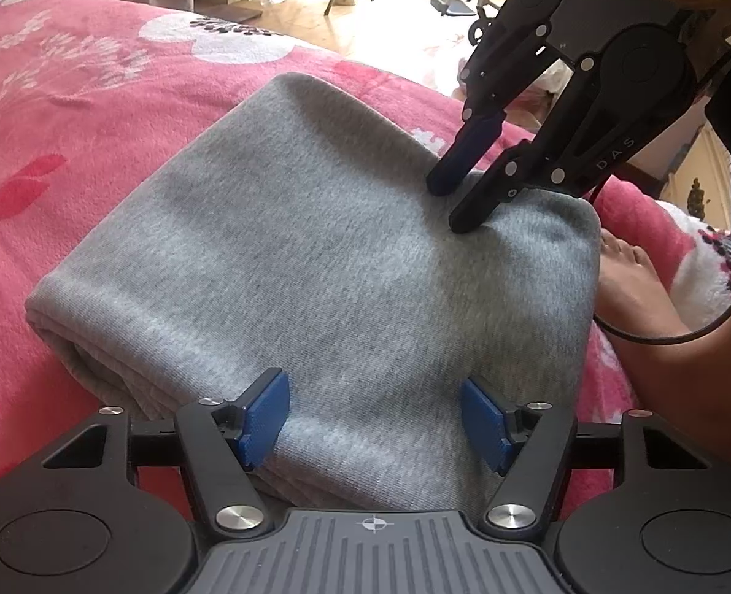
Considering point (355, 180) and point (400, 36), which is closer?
point (355, 180)

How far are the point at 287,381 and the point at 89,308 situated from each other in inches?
3.15

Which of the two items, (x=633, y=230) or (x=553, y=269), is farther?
(x=633, y=230)

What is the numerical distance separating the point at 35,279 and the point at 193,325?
13.9cm

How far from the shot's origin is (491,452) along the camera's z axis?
10.7 cm

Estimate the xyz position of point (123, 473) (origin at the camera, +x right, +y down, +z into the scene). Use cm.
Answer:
(-4.1, 3.1, 6.7)

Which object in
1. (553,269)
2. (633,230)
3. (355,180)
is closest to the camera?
(553,269)

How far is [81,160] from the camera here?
268 millimetres

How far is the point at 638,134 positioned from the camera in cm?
15.7

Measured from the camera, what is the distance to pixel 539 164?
18.9 centimetres

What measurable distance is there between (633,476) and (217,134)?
9.45 inches

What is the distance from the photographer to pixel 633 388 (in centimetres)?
23.8

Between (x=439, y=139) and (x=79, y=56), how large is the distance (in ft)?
1.241

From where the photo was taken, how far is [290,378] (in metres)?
0.143

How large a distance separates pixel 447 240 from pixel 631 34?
0.419ft

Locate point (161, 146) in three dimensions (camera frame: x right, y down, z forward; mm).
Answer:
(-142, -102, 284)

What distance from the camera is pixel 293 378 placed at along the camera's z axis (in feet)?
0.467

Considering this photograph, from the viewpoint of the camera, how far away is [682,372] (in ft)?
0.698

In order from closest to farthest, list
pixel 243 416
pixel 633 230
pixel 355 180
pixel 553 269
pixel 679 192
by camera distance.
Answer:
pixel 243 416 < pixel 553 269 < pixel 355 180 < pixel 633 230 < pixel 679 192

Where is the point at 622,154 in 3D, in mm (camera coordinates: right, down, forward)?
(108, -59, 166)

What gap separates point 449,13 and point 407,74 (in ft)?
1.574

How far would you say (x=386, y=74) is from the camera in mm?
389

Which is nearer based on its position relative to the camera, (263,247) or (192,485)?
(192,485)
